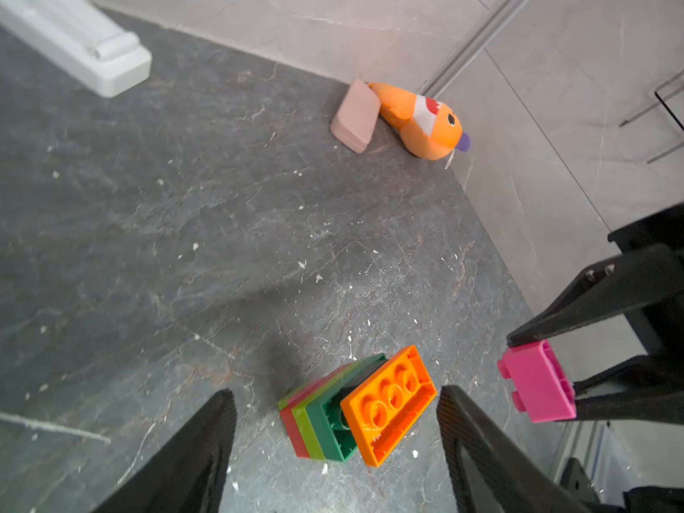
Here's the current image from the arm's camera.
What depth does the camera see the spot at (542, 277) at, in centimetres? Approximately 67.6 cm.
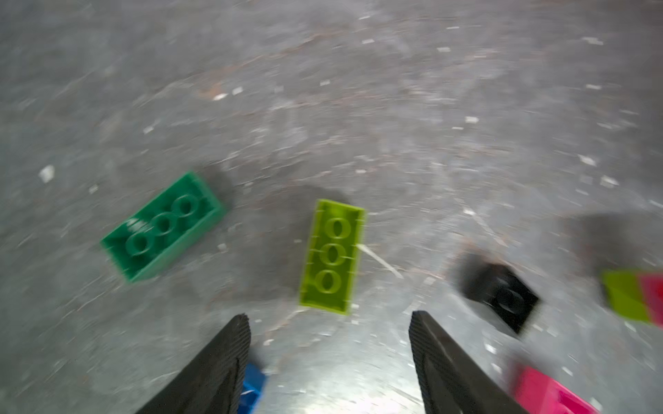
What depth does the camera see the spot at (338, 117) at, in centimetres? Approximately 19.4 cm.
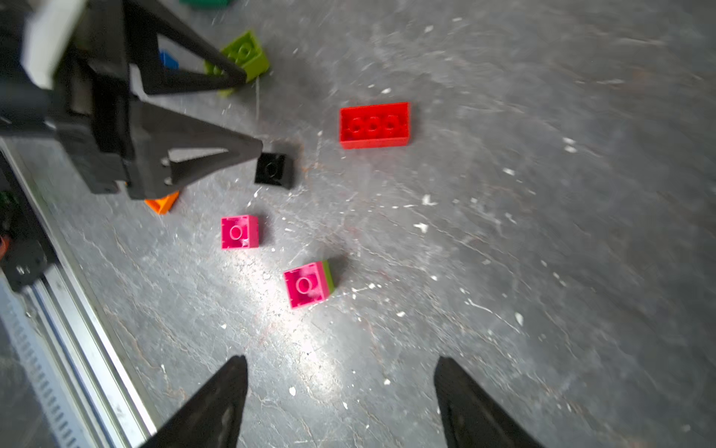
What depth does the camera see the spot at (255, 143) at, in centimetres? Approximately 20.5 cm.
